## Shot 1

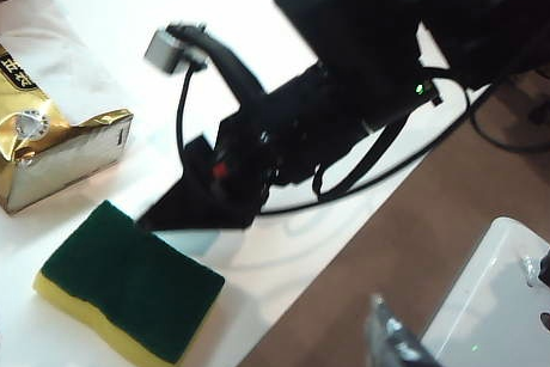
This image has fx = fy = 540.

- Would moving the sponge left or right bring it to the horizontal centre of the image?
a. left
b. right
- b.
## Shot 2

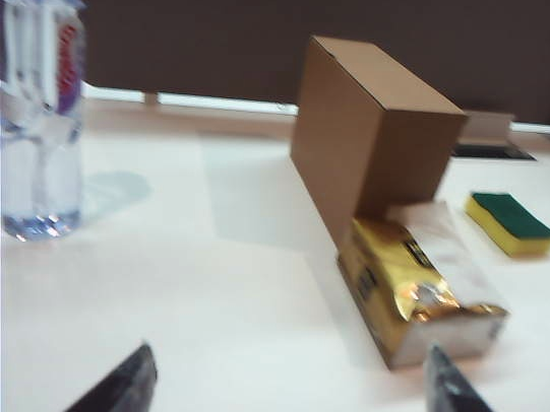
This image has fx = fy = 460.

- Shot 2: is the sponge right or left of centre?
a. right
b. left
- a.
